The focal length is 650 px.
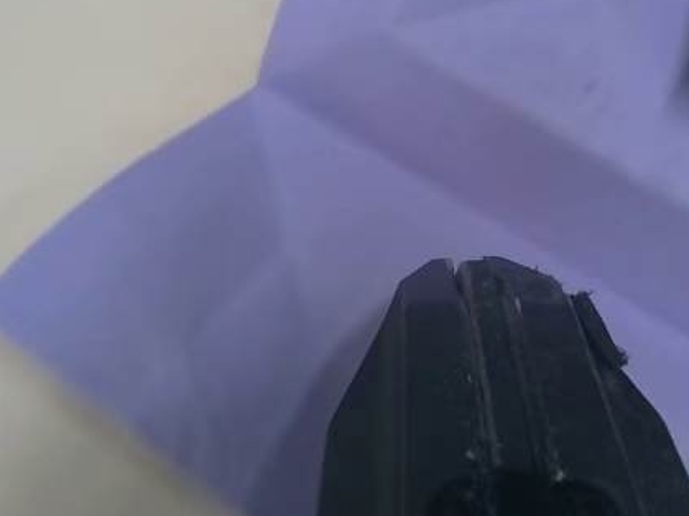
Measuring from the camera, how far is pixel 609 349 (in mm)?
67

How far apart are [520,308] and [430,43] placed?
5.8cm

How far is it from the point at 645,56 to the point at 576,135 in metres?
0.020

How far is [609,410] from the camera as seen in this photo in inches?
2.39

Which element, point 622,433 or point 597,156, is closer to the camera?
point 622,433

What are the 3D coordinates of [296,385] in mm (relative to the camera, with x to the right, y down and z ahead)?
(-6, 17, 88)

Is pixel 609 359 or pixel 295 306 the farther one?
pixel 295 306

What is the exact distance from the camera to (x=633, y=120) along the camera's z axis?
0.106 meters

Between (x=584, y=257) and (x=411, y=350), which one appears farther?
(x=584, y=257)

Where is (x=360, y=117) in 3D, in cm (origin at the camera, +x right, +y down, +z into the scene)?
(0.3, -2.5, 11.4)

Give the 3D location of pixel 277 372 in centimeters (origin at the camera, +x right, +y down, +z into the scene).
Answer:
(-0.9, 1.5, 9.0)

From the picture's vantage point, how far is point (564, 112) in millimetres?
106

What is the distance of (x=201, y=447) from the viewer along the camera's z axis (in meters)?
0.085

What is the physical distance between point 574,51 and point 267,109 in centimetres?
5.6

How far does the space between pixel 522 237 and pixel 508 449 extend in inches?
2.35

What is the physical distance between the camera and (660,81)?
10.7cm

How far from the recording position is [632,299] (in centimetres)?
10.8

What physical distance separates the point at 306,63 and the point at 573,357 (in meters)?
0.073

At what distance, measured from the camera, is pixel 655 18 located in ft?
0.349

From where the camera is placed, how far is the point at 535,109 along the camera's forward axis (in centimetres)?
10.7

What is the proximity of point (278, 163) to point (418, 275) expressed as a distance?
40mm
